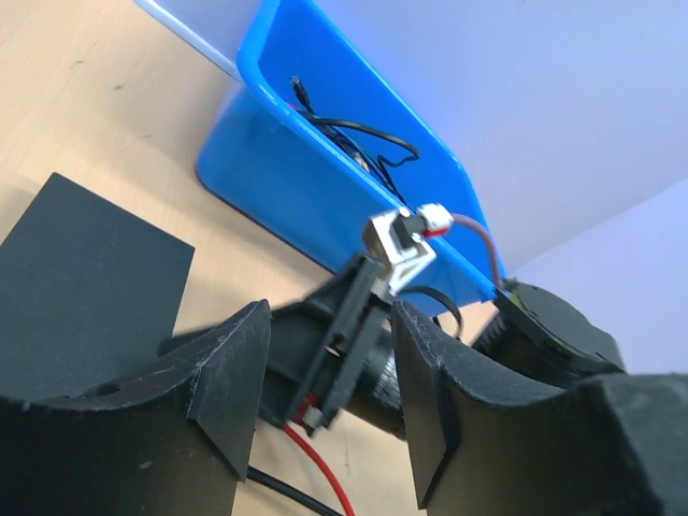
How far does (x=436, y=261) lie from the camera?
425 mm

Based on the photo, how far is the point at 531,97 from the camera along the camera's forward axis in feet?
2.100

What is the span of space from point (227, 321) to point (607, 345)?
20.4 centimetres

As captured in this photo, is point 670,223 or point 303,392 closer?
point 303,392

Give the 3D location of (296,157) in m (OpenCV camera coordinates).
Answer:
(-0.042, -0.087, 0.343)

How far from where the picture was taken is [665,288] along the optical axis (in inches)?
30.33

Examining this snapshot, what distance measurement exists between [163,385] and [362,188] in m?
0.297

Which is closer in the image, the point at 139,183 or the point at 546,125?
the point at 139,183

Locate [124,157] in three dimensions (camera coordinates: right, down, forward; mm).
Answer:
(-179, -85, 335)

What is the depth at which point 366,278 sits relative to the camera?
225mm

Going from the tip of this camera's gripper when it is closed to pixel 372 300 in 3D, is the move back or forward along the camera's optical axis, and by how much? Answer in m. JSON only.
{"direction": "forward", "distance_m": 0.079}

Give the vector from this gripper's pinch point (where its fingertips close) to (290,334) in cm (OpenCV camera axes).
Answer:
(-2.4, 2.1, 7.2)

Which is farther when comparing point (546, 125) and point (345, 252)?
point (546, 125)

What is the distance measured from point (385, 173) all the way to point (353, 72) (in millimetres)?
147

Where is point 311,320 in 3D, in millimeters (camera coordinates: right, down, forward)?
(-19, 30, 225)

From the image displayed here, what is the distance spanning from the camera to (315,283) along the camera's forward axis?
435 mm

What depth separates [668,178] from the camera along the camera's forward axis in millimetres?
811

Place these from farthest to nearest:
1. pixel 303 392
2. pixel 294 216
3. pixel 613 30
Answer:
pixel 613 30 → pixel 294 216 → pixel 303 392

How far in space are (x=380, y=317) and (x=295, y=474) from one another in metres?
0.150

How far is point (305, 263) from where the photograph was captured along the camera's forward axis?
1.452 feet

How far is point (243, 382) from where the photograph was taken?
0.114 m

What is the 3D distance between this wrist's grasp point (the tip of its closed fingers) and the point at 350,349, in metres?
0.072

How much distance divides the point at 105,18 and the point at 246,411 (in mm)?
461

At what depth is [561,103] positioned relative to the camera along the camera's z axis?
654mm

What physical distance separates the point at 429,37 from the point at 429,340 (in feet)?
1.844

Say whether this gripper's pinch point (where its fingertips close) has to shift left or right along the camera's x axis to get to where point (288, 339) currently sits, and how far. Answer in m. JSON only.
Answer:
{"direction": "left", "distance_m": 0.025}

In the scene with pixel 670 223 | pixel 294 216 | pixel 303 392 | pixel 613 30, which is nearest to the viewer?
pixel 303 392
